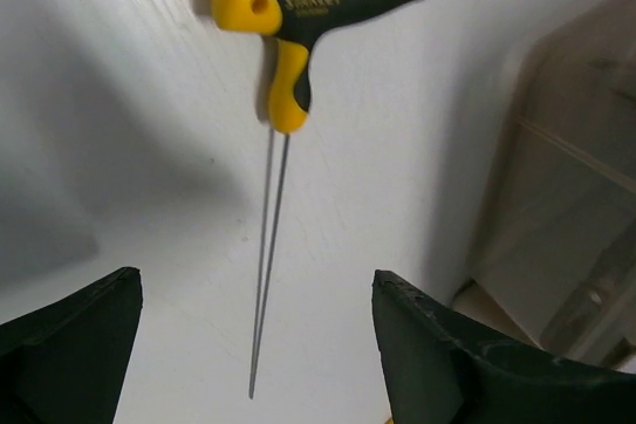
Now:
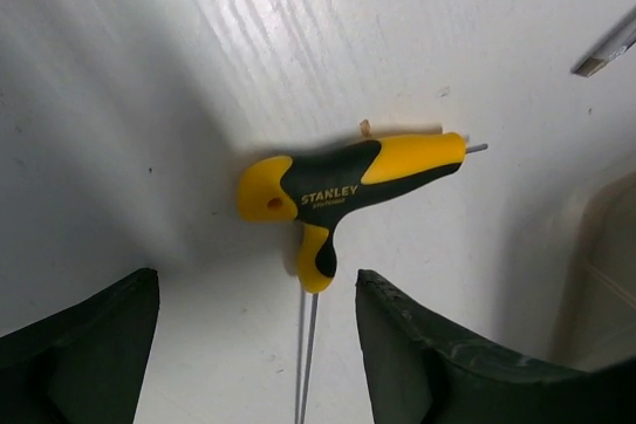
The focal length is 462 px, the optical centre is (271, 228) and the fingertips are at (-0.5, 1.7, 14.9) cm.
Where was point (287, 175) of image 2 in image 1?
out of view
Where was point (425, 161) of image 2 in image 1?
out of view
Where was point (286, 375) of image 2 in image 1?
[250, 244]
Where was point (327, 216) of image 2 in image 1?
[308, 31]
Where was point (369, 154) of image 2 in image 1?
out of view
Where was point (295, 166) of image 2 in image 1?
out of view
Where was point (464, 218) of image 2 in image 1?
[423, 64]
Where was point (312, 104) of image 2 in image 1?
out of view
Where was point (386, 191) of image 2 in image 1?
[364, 10]
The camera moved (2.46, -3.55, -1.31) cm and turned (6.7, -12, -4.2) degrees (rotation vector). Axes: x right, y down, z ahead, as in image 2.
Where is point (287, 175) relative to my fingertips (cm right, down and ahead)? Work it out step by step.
Match in image 1: out of view, so can't triangulate
Depth ≈ 13.4 cm
Right of the camera = (x - centre x) * depth / focal length = (287 - 271) * 13.4 / 462 = 0.5 cm
Down from the camera = (y - centre y) * depth / focal length = (175 - 228) * 13.4 / 462 = -1.5 cm
From the fingertips = (right, down, depth) - fingertips = (0.5, -1.5, 13.4) - (-0.5, 1.7, 14.9) = (1.0, -3.2, -1.5) cm
Between the fingers? no
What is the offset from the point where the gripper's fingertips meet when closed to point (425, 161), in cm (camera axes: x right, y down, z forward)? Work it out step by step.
Match in image 1: out of view, so can't triangulate
Depth ≈ 14.8 cm
Right of the camera = (x - centre x) * depth / focal length = (425 - 271) * 14.8 / 462 = 4.9 cm
Down from the camera = (y - centre y) * depth / focal length = (161 - 228) * 14.8 / 462 = -2.1 cm
From the fingertips = (right, down, depth) - fingertips = (4.9, -2.1, 14.8) - (-0.5, 1.7, 14.9) = (5.4, -3.8, -0.1) cm
Between the fingers? no
